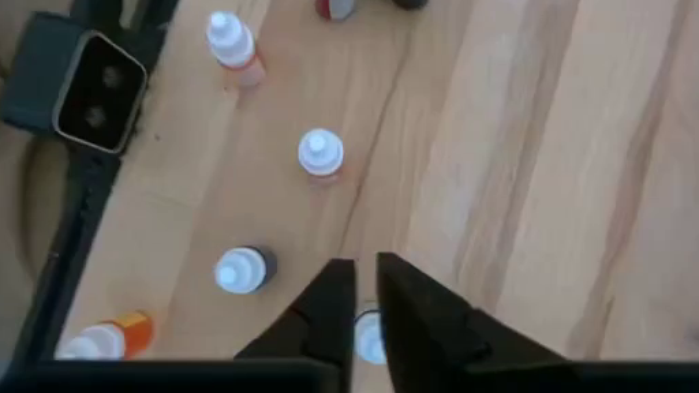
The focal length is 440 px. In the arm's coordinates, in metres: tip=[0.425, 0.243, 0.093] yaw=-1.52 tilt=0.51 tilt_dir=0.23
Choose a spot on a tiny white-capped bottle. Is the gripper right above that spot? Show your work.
Tiny white-capped bottle: at (228, 34)
Where the gripper would land: (367, 263)
Error right in the image ≈ -0.052 m
Error up in the image ≈ 0.087 m
Image right, in the arm's axes = (cos(yaw), sin(yaw)) = (cos(-1.52), sin(-1.52)) = (0.051, -0.999)
Image up, in the arm's axes = (-sin(yaw), cos(yaw)) = (0.999, 0.051)
Move = error right * image right + error up * image up = -0.052 * (0.051, -0.999) + 0.087 * (0.999, 0.051) = (0.084, 0.056) m
New position = tip + move = (0.425, 0.243) + (0.084, 0.056) = (0.509, 0.299) m
Length of the move = sqrt(0.084^2 + 0.056^2) = 0.101 m
Lined up (within 0.02 m)? 0.101 >= 0.02, so no
